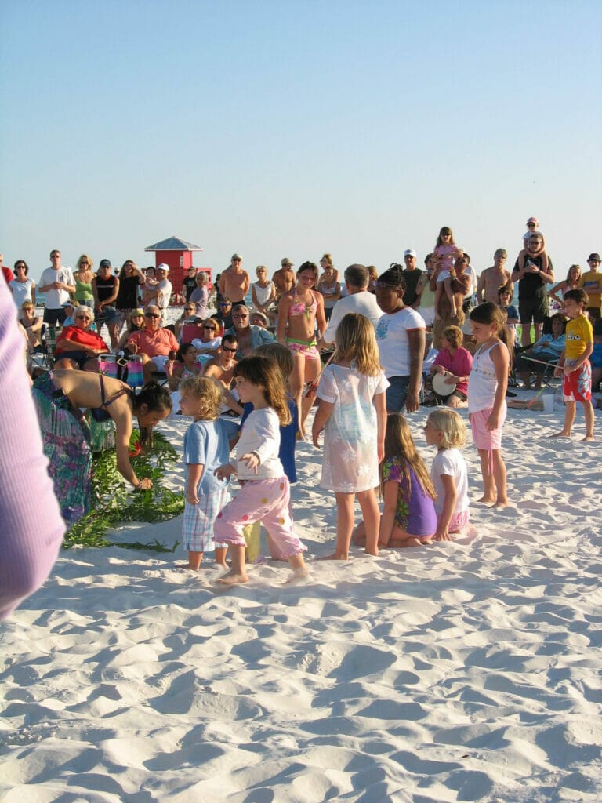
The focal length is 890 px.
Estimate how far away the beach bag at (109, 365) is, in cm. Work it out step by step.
Edges: (111, 354), (111, 377)
Actual size ≈ 28.5 cm
Size in pixels = 377 − 354 = 23 px
Distance = focal length × actual size ÷ size in pixels = 890 × 28.5 ÷ 23 = 1102.8 cm
